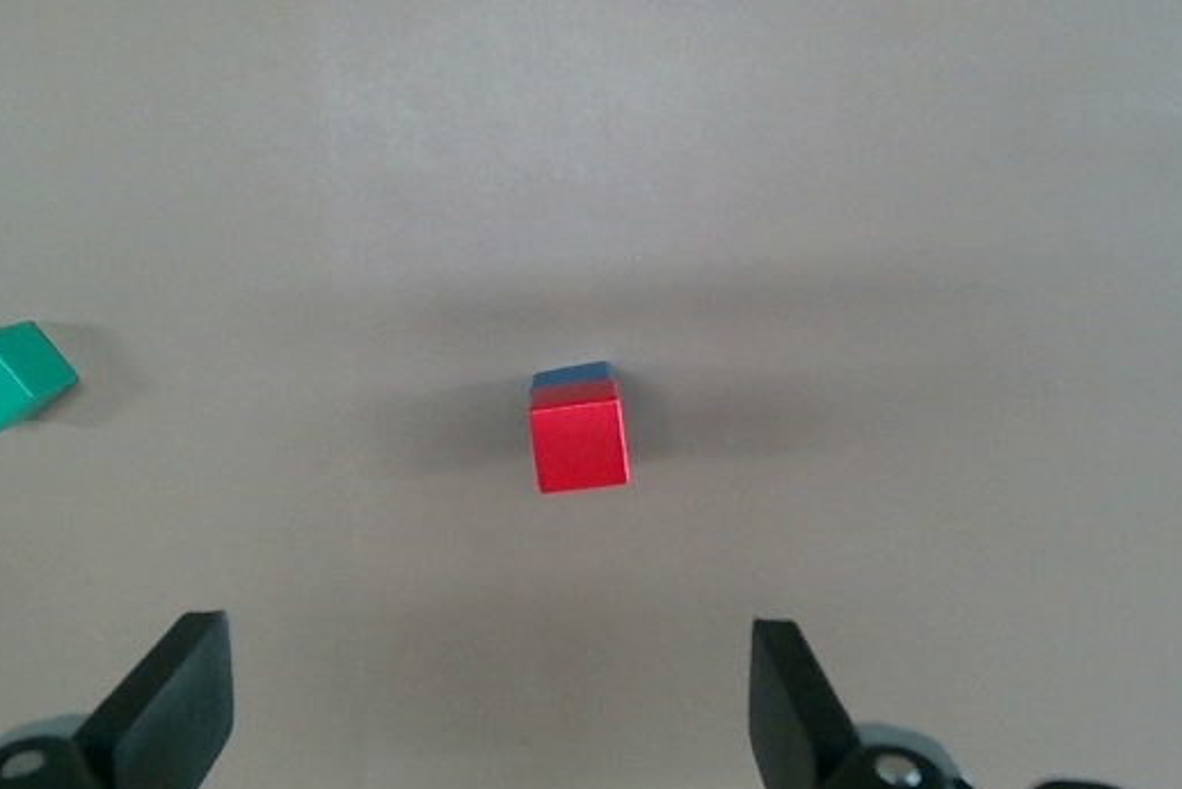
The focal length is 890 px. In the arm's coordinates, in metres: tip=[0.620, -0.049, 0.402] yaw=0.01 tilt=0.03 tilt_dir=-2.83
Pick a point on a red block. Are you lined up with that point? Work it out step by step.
Red block: at (577, 440)
Where the gripper would land: (553, 328)
Error right in the picture ≈ 0.015 m
Error up in the picture ≈ -0.047 m
Picture right, in the arm's axes = (cos(yaw), sin(yaw)) = (cos(0.01), sin(0.01)) = (1.000, 0.010)
Picture up, in the arm's axes = (-sin(yaw), cos(yaw)) = (-0.010, 1.000)
Move = error right · picture right + error up · picture up = 0.015 · (1.000, 0.010) + (-0.047) · (-0.010, 1.000) = (0.015, -0.047) m
New position = tip + move = (0.620, -0.049) + (0.015, -0.047) = (0.635, -0.096) m
Length of the move = √(0.015² + (-0.047)²) = 0.049 m
Lined up (within 0.02 m)? 0.049 ≥ 0.02, so no
